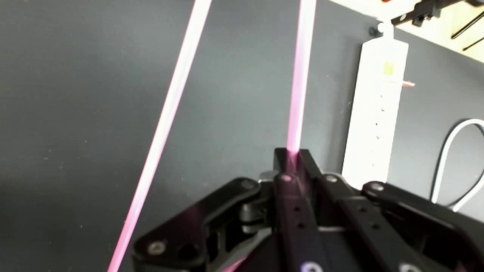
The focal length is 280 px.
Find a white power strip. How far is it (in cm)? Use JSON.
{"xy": [383, 50], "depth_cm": 39.8}
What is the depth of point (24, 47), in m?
0.286
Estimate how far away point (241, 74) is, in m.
0.365
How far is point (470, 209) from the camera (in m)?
0.549
